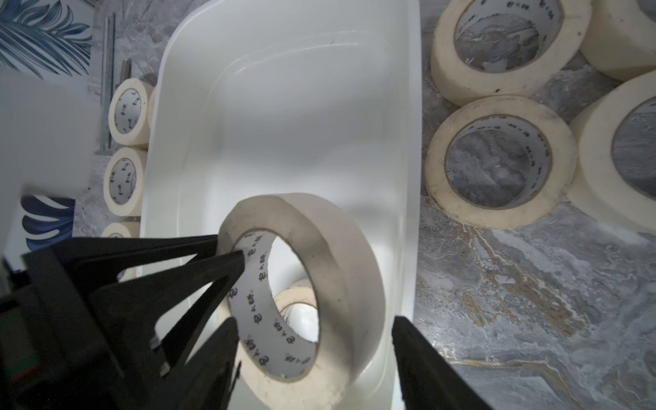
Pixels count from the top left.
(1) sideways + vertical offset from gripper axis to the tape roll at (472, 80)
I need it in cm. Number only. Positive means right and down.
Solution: (14.8, -8.6)
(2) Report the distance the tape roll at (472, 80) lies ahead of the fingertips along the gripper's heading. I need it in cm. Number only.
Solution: 18.5
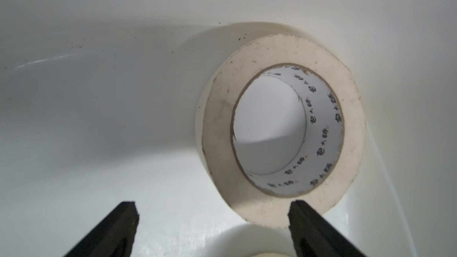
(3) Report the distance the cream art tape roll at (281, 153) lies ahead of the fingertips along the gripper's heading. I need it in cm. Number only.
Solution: 6.4
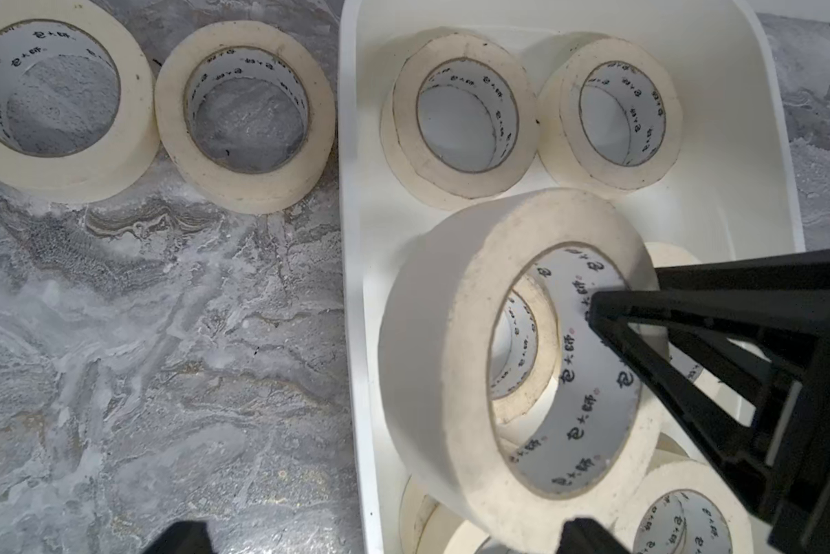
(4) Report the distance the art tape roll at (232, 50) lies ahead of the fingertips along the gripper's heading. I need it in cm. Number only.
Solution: 27.4
